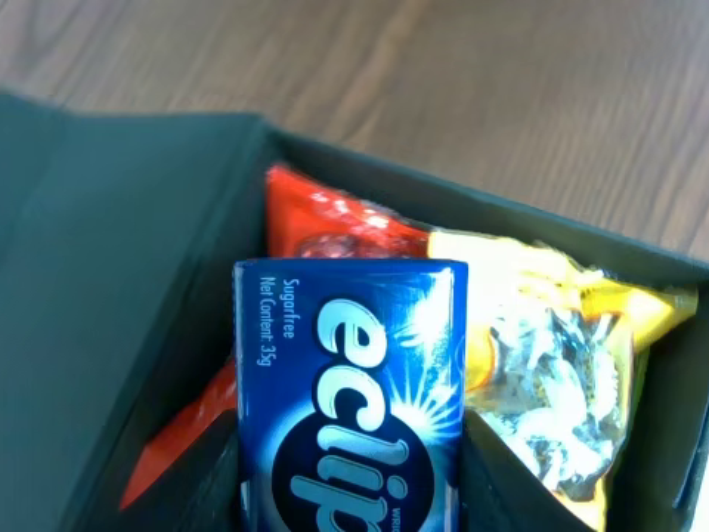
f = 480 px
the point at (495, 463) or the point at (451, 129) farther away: The point at (451, 129).
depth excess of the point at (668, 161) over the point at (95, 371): 63 millimeters.
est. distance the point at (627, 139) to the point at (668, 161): 23 millimeters.
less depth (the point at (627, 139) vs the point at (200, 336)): The point at (200, 336).
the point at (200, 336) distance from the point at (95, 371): 42 millimeters.
